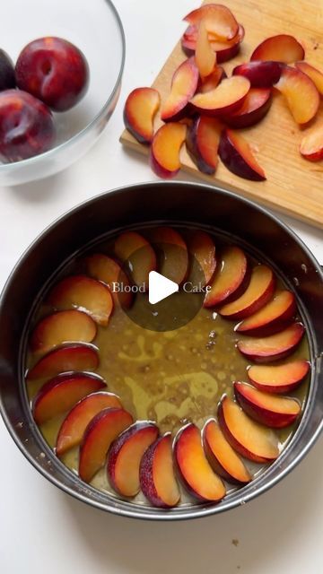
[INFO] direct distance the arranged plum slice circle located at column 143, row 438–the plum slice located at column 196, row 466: 4.0 centimeters
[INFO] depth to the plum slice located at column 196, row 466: 71.4 centimeters
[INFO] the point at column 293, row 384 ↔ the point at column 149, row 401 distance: 9.8 centimeters
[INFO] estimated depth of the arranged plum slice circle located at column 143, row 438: 72.0 centimeters
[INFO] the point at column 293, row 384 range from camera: 72.9 centimeters
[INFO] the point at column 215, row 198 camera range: 73.5 centimeters
